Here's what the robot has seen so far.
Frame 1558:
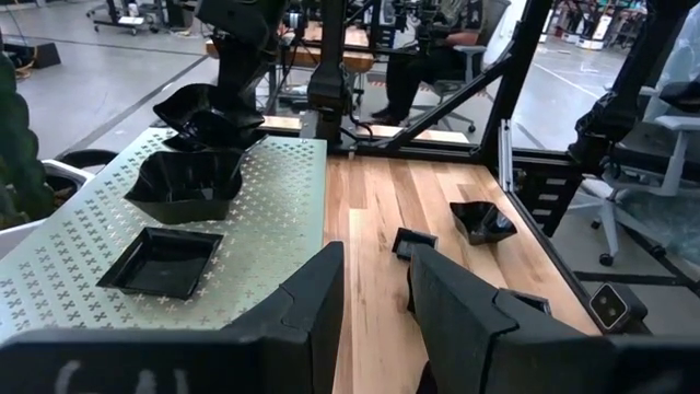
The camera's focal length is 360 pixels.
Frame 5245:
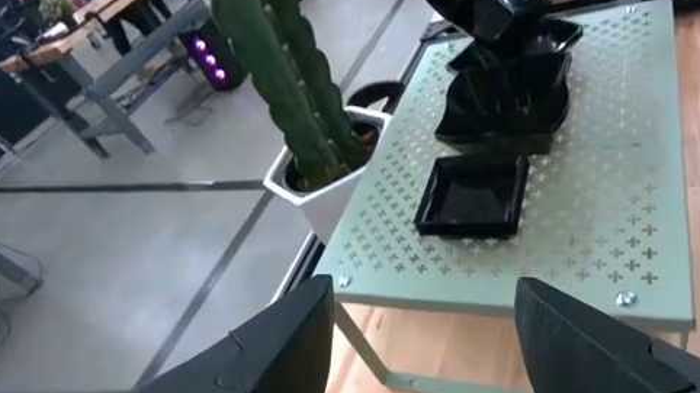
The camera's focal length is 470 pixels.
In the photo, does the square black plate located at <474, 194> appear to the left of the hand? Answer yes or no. no
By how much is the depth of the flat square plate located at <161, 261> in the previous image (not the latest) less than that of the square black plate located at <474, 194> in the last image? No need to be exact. 5 centimetres
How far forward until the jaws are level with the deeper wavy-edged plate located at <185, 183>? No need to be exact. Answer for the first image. 23 centimetres
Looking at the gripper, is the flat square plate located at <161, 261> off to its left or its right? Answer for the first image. left
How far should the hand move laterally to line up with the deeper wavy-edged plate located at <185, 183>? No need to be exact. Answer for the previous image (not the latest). 17 centimetres to the left
